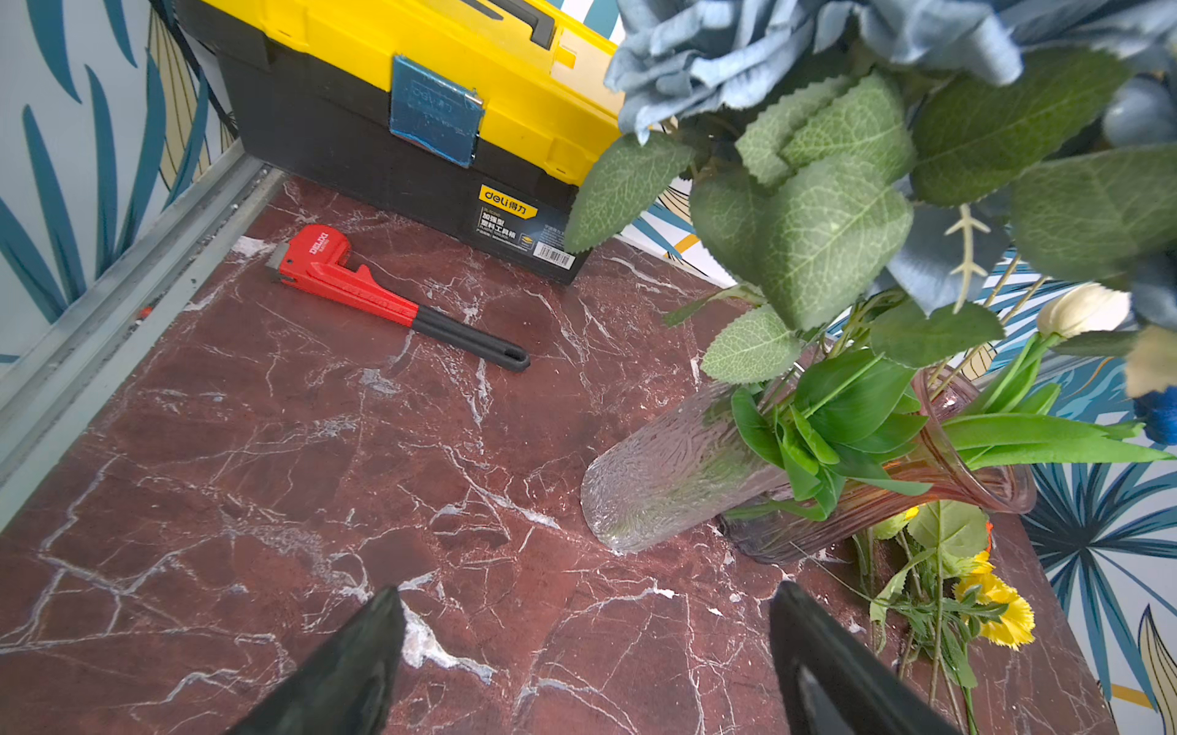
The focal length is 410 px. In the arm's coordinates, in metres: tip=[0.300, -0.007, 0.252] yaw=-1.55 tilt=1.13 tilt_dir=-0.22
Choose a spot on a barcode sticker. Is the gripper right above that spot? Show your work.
Barcode sticker: pixel (549, 253)
Spot straight below the gripper: (422, 645)
Error right in the picture: about 0.050 m
Error up in the picture: about 0.326 m
Picture right, in the arm's axes = (cos(yaw), sin(yaw)) = (cos(-1.55), sin(-1.55)) = (0.021, -1.000)
Picture up, in the arm's axes = (-sin(yaw), cos(yaw)) = (1.000, 0.021)
Move = error right * picture right + error up * picture up = 0.050 * (0.021, -1.000) + 0.326 * (1.000, 0.021) = (0.327, -0.043) m
Target = tip + move = (0.300, -0.007) + (0.327, -0.043) = (0.627, -0.050) m
Distance to move = sqrt(0.327^2 + (-0.043)^2) = 0.330 m
Lined up (within 0.02 m)? 0.330 >= 0.02, so no
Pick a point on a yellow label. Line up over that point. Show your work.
Yellow label: pixel (488, 195)
Spot straight below the gripper: (422, 645)
Error right in the picture: about -0.025 m (as if seen from straight overhead; perspective puts the point's pixel right of the landing spot)
Error up in the picture: about 0.331 m
Picture right, in the arm's axes = (cos(yaw), sin(yaw)) = (cos(-1.55), sin(-1.55)) = (0.021, -1.000)
Picture up, in the arm's axes = (-sin(yaw), cos(yaw)) = (1.000, 0.021)
Move = error right * picture right + error up * picture up = -0.025 * (0.021, -1.000) + 0.331 * (1.000, 0.021) = (0.330, 0.032) m
Target = tip + move = (0.300, -0.007) + (0.330, 0.032) = (0.630, 0.025) m
Distance to move = sqrt(0.330^2 + 0.032^2) = 0.332 m
Lined up already (within 0.02 m)? 0.332 >= 0.02, so no
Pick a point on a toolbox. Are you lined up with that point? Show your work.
Toolbox: pixel (443, 108)
Spot straight below the gripper: (422, 645)
Error right in the picture: about -0.076 m (as if seen from straight overhead; perspective puts the point's pixel right of the landing spot)
Error up in the picture: about 0.318 m
Picture right, in the arm's axes = (cos(yaw), sin(yaw)) = (cos(-1.55), sin(-1.55)) = (0.021, -1.000)
Picture up, in the arm's axes = (-sin(yaw), cos(yaw)) = (1.000, 0.021)
Move = error right * picture right + error up * picture up = -0.076 * (0.021, -1.000) + 0.318 * (1.000, 0.021) = (0.316, 0.083) m
Target = tip + move = (0.300, -0.007) + (0.316, 0.083) = (0.616, 0.076) m
Distance to move = sqrt(0.316^2 + 0.083^2) = 0.327 m
Lined up (within 0.02 m)? 0.327 >= 0.02, so no
